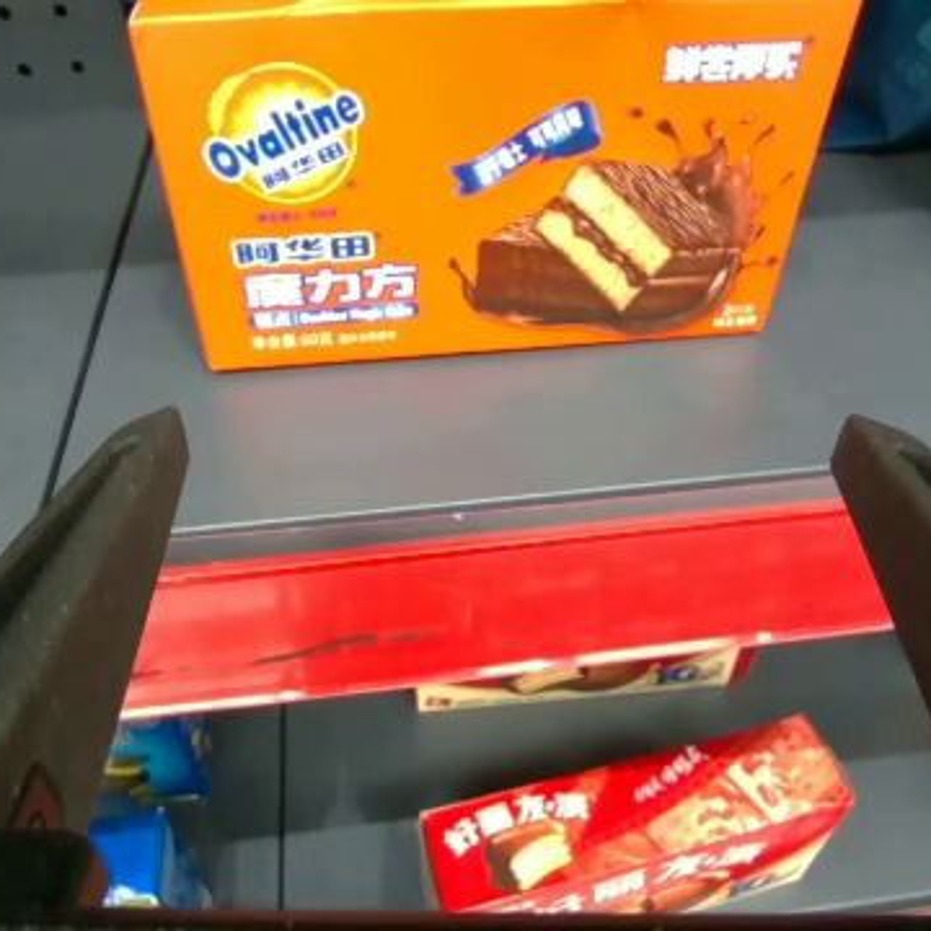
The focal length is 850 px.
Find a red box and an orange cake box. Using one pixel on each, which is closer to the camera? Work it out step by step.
Red box: at (694, 826), depth ≈ 47.4 cm
Orange cake box: at (479, 177), depth ≈ 23.3 cm
Compare the depths: 23.3 < 47.4
Closer to the camera: orange cake box
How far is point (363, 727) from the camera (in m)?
0.633
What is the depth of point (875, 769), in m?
0.609
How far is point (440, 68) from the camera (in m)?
0.213
